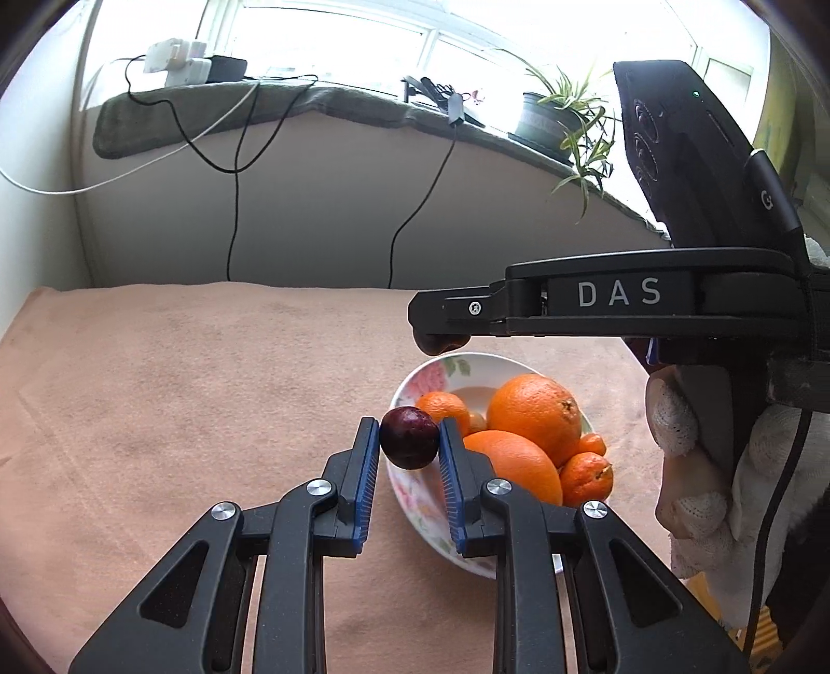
**Question:** Seen from the camera, which direction should I sweep my arm to get from the potted plant at (x=565, y=120) over to the dark red plum at (x=409, y=438): right or left?
**Answer:** Left

**Question:** Judging sizes from this photo as if everything were the same distance away, would you overestimate or underestimate the size of the dark red plum at (x=409, y=438) relative to the potted plant at (x=565, y=120)?
**Answer:** Overestimate

**Question:** Suppose both were swapped for identical balls at the same spots. Which ball would appear tinier, the dark red plum at (x=409, y=438) or the potted plant at (x=565, y=120)?
**Answer:** The potted plant

**Question:** Pulling the potted plant at (x=565, y=120) toward the side edge of the photo it's closest to: left or right?
**Answer:** Right

**Question:** If the image is read out row by row starting from the top, is the dark red plum at (x=409, y=438) reached before the potted plant at (x=565, y=120)?
**Answer:** No

